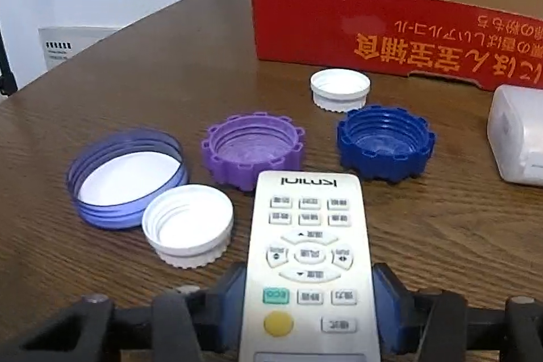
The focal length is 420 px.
(1) Which fits the blank to make this false, farther from or closer to: 'the purple lid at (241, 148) is ___ the camera than the white remote'?
[1] closer to
[2] farther from
Solution: 1
(2) Does nudging the white cap at (338, 91) toward the right edge of the picture mean closing in on the purple lid sideways?
[1] no
[2] yes
Solution: 1
(3) Would the purple lid need a longer hook than the white remote to pull it in to the camera?
[1] yes
[2] no
Solution: 1
(4) In a frame centered on the white cap at (338, 91) with image x pointing right, is the x coordinate of the purple lid positive or negative?
[1] positive
[2] negative
Solution: 2
(5) A scan reads the image's pixels row by row starting from the bottom. Which does it reach first, the white cap at (338, 91) or the purple lid?
[1] the white cap
[2] the purple lid
Solution: 2
(6) In a y-up frame laid over the photo, is the y component of the offset vector from the white remote toward the purple lid positive or negative?
[1] negative
[2] positive
Solution: 2
